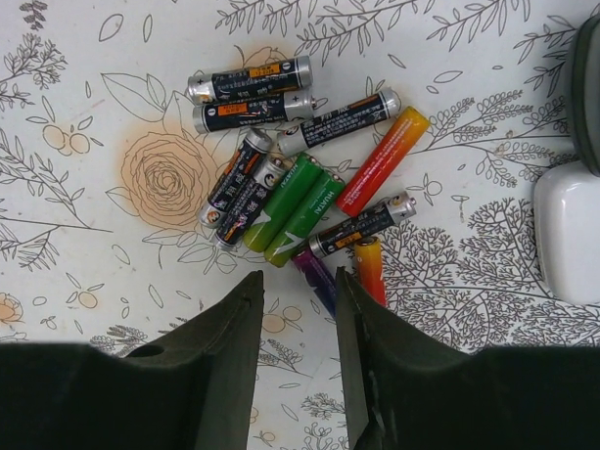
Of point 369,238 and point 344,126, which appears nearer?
point 344,126

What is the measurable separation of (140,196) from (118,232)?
21 millimetres

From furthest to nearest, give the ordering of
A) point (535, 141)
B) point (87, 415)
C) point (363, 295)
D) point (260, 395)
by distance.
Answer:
1. point (260, 395)
2. point (535, 141)
3. point (363, 295)
4. point (87, 415)

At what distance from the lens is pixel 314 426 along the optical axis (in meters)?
0.201

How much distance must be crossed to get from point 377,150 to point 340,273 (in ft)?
0.152

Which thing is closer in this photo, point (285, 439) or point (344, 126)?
point (344, 126)

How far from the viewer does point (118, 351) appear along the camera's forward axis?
193 mm

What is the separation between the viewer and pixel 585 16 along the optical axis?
0.393 feet

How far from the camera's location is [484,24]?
123 mm

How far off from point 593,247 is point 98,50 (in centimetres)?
18.9

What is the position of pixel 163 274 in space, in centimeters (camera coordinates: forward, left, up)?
(17.3, 6.1, -2.2)

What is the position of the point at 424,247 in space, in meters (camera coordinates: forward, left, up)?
(0.155, -0.050, -0.009)

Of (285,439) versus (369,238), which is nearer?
(369,238)

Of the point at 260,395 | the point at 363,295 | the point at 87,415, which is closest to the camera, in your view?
the point at 87,415

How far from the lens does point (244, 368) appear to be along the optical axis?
0.098m

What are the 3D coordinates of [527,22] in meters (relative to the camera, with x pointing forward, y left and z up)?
(0.122, -0.073, 0.065)

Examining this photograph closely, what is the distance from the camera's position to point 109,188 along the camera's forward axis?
15.9cm

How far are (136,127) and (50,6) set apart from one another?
48mm

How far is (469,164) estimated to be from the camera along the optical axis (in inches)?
5.53

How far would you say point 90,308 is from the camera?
0.184 meters

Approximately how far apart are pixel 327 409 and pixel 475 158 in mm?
140

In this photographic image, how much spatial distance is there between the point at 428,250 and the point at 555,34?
0.277ft

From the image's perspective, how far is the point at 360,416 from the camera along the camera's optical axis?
82mm
